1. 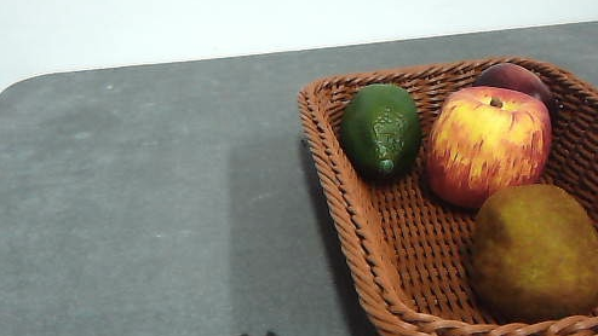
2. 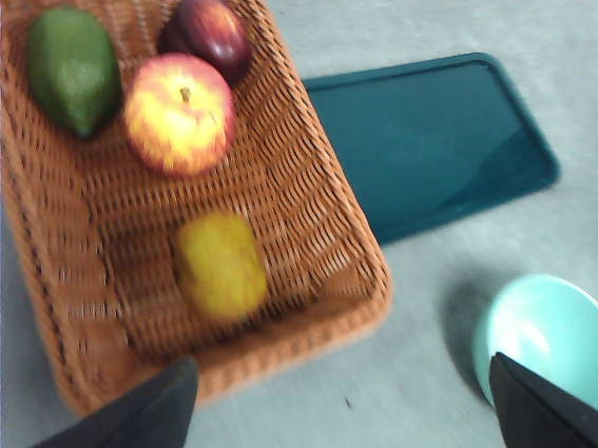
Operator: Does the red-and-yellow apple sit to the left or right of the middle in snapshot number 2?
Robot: left
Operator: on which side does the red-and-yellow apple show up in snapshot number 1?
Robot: right
